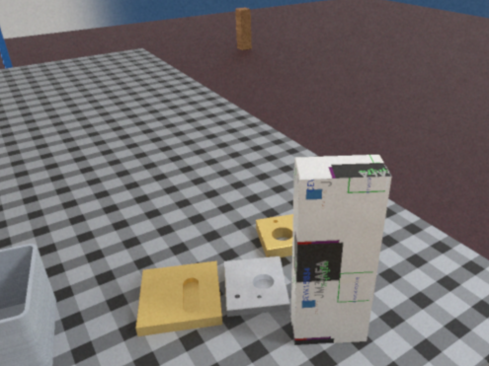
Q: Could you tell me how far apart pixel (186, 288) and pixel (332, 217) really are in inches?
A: 7.8
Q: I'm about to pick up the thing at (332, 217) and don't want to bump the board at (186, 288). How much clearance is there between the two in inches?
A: 2.6
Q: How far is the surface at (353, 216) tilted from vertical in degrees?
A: 0
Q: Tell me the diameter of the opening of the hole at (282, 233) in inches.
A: 1.0
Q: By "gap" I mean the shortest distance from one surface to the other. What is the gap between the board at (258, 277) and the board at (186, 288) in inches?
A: 0.2
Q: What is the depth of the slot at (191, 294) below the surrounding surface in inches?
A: 0.2
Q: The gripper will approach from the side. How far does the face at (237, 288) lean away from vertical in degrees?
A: 90
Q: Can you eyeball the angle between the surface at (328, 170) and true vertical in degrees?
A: 90
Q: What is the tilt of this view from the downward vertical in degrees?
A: 59
